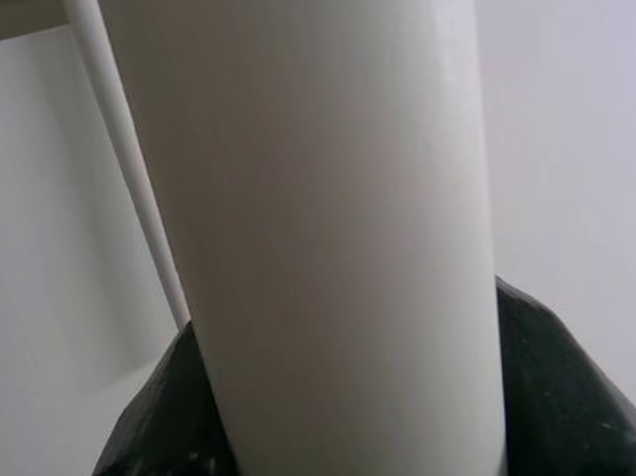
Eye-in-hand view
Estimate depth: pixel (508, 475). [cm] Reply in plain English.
Close to 6.6 centimeters.
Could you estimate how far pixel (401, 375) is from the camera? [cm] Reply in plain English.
Roughly 5.5 centimeters.
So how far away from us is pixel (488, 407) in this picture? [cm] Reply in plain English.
Pixel (488, 407) sits about 6.0 centimeters away.
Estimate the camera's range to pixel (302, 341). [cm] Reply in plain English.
Estimated at 5.5 centimeters.
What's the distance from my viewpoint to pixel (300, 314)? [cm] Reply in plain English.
Somewhere near 5.5 centimeters.
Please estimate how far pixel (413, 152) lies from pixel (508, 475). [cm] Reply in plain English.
About 4.2 centimeters.
